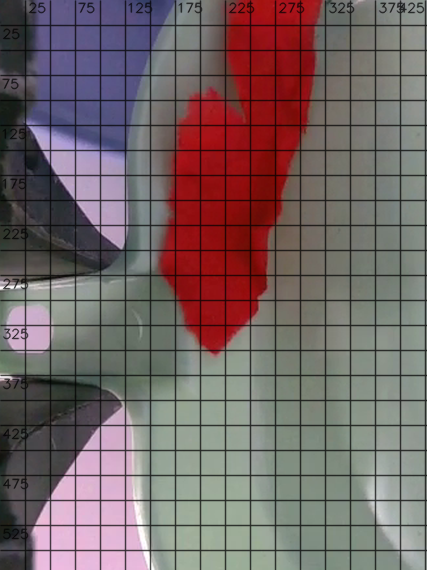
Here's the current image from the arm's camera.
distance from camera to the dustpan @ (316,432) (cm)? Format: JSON {"result_cm": 11.2}
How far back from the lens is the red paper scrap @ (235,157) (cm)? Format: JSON {"result_cm": 11.7}
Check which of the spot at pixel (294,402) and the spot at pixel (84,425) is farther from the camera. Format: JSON {"result": "spot at pixel (294,402)"}
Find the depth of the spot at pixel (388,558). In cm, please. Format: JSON {"result_cm": 9.8}
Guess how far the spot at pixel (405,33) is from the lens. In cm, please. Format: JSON {"result_cm": 10.9}
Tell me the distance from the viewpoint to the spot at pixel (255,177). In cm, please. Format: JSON {"result_cm": 12.1}
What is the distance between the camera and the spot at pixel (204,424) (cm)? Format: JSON {"result_cm": 12.0}
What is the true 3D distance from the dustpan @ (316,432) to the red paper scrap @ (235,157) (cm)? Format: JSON {"result_cm": 6.4}
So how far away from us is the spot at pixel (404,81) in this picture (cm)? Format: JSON {"result_cm": 10.8}
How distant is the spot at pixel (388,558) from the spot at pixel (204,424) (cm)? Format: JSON {"result_cm": 4.8}
